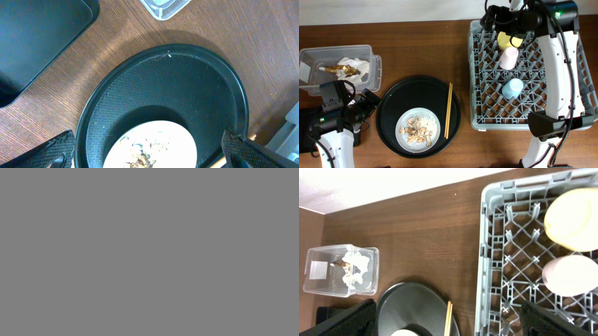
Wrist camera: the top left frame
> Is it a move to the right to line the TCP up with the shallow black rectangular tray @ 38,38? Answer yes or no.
no
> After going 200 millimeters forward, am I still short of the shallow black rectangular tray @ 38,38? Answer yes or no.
no
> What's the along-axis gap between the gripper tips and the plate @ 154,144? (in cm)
13.7 centimeters ahead.
